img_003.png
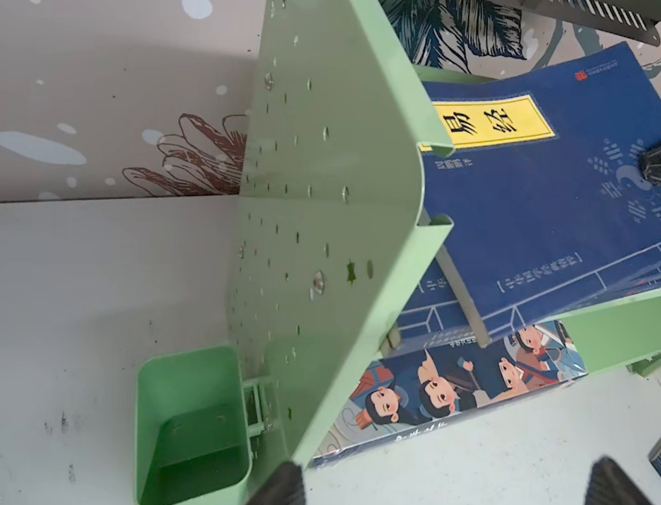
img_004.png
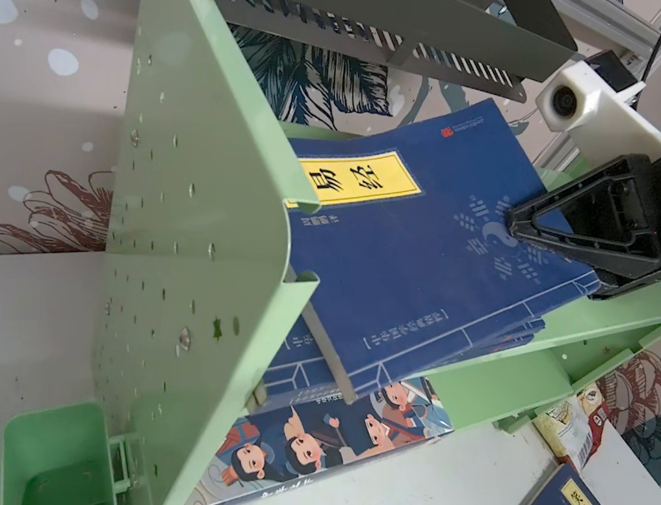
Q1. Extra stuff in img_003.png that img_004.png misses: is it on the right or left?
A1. Left.

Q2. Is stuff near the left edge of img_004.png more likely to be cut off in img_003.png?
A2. No.

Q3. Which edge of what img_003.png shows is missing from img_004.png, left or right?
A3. Left.

